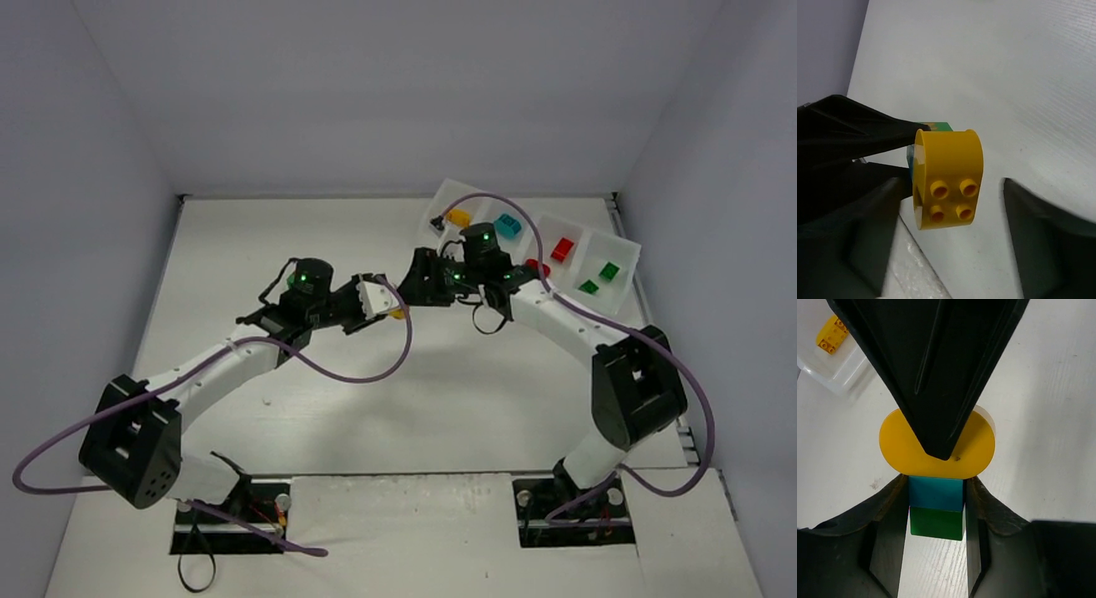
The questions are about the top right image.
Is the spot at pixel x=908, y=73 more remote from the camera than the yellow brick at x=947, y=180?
Yes.
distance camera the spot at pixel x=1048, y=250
Around 7.6 cm.
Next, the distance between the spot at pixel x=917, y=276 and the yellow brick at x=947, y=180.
Around 39.3 cm.
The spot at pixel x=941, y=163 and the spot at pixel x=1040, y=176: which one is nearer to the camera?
The spot at pixel x=941, y=163.
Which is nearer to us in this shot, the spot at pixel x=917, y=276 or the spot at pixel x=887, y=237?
The spot at pixel x=887, y=237.
